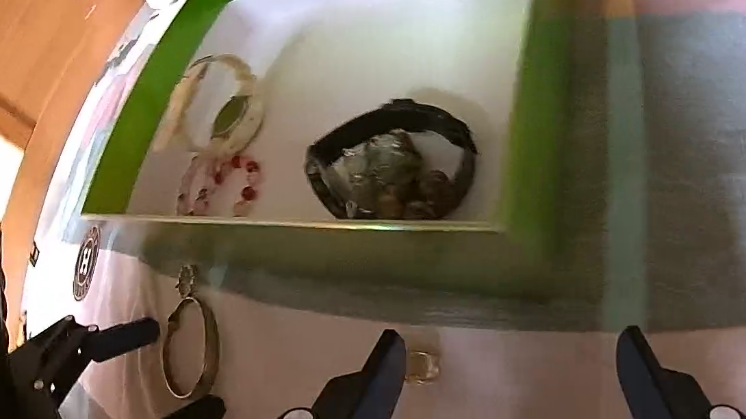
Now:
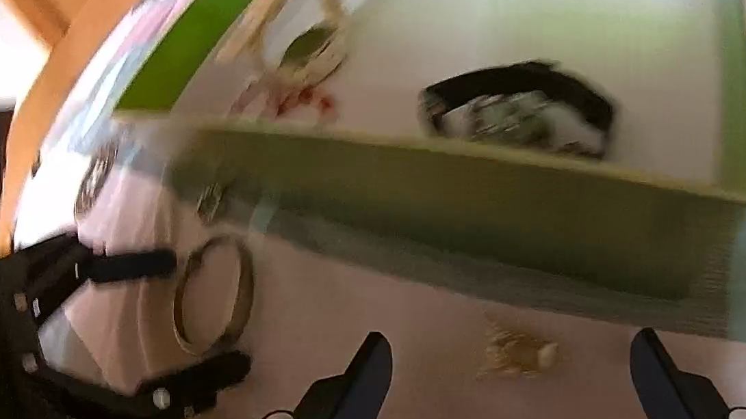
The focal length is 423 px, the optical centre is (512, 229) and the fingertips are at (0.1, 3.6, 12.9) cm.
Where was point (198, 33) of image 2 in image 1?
[143, 115]
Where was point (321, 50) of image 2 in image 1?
[240, 119]
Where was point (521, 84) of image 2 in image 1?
[387, 125]
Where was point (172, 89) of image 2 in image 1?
[124, 188]
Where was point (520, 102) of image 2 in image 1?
[379, 147]
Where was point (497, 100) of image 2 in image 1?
[360, 150]
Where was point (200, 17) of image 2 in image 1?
[143, 98]
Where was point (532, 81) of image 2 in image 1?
[396, 120]
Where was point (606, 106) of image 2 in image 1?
[464, 128]
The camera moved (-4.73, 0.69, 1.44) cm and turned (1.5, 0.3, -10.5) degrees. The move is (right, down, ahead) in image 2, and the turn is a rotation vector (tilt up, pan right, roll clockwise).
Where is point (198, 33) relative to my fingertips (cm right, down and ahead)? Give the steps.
In image 1: (143, 115)
Lens distortion: too large to triangulate
Depth by eye ~ 17.7 cm
Right of the camera ~ -18.5 cm
Down from the camera ~ -11.6 cm
Offset = (right, down, depth) - fingertips = (-18.5, -11.6, 17.7) - (0.1, 3.6, 12.9) = (-18.6, -15.2, 4.8) cm
Between the fingers? no
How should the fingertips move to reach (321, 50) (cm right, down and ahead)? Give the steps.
In image 1: (240, 119)
Lens distortion: too large to triangulate
Depth by eye ~ 19.6 cm
Right of the camera ~ -10.3 cm
Down from the camera ~ -9.6 cm
Offset = (right, down, depth) - fingertips = (-10.3, -9.6, 19.6) - (0.1, 3.6, 12.9) = (-10.4, -13.2, 6.7) cm
Between the fingers? no
